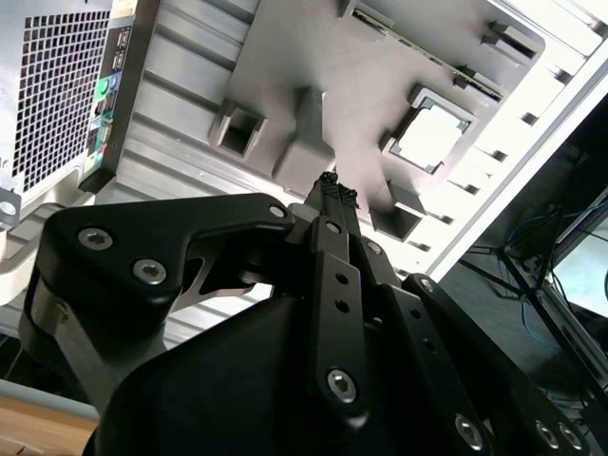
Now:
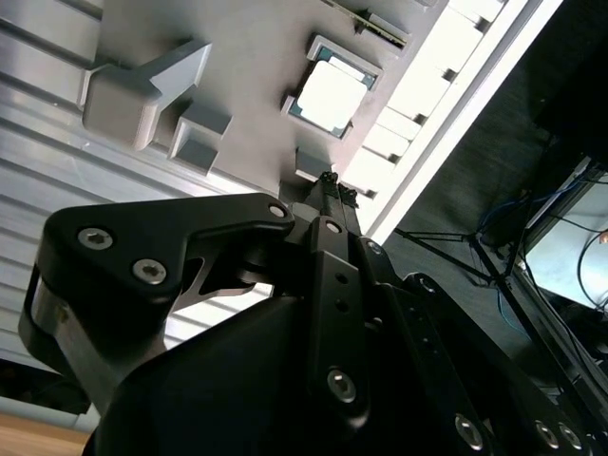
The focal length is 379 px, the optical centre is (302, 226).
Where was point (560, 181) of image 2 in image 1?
[592, 198]
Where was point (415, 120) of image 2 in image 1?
[495, 156]
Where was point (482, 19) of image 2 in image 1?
[563, 72]
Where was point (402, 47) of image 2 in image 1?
[498, 100]
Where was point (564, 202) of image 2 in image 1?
[593, 218]
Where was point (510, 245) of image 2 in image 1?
[538, 258]
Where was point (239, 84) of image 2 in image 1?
[346, 125]
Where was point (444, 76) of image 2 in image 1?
[523, 119]
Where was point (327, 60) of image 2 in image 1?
[429, 108]
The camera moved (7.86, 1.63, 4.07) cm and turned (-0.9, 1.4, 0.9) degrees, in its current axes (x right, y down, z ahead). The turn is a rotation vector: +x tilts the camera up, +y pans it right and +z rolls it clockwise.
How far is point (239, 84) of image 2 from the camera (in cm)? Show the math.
In image 1: (346, 125)
Lens distortion: small
With the camera's turn undone = (346, 125) rotated by (0.9, -1.4, -0.9) degrees = (335, 118)
Parallax in x = 335 - 239 = 96 px
Pixels from centre = 335 - 302 = 33 px
Depth = (focal length * move right - pixels from centre * move ahead) / parallax = (379 * 7.86 - 33 * 4.07) / 96 = (2978.94 - 134.31) / 96 = 2844.63 / 96 = 29.6 cm
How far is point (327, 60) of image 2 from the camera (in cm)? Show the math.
In image 1: (429, 108)
Lens distortion: small
With the camera's turn undone = (429, 108) rotated by (0.9, -1.4, -0.9) degrees = (417, 100)
Parallax in x = 417 - 327 = 90 px
Pixels from centre = 417 - 302 = 115 px
Depth = (focal length * move right - pixels from centre * move ahead) / parallax = (379 * 7.86 - 115 * 4.07) / 90 = (2978.94 - 468.05) / 90 = 2510.89 / 90 = 27.9 cm
